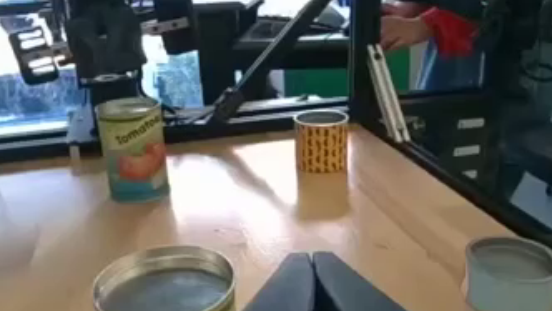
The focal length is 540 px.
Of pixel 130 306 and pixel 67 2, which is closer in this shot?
pixel 130 306

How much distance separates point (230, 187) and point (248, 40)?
25.62 inches

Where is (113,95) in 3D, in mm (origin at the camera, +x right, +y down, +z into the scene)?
(-208, -76, 685)

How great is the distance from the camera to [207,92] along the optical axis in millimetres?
1160

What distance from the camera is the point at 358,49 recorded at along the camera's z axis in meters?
0.75

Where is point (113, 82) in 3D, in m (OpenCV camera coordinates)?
(-0.207, -0.093, 0.684)

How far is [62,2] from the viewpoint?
0.54 metres

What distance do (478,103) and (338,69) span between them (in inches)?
12.68

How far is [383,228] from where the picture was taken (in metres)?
0.49

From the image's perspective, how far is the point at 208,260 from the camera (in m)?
0.27

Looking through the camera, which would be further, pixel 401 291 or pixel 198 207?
pixel 198 207

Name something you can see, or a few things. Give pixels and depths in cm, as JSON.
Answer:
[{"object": "tomato can", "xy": [130, 148], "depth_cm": 55.0}, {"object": "bright-topped can", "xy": [165, 305], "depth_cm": 23.7}]

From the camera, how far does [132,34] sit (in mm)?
538

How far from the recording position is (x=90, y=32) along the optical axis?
51.1 centimetres

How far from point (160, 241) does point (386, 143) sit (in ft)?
1.16

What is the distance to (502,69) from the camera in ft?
2.53

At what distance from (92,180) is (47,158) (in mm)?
124

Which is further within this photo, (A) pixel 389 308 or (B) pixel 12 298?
(B) pixel 12 298
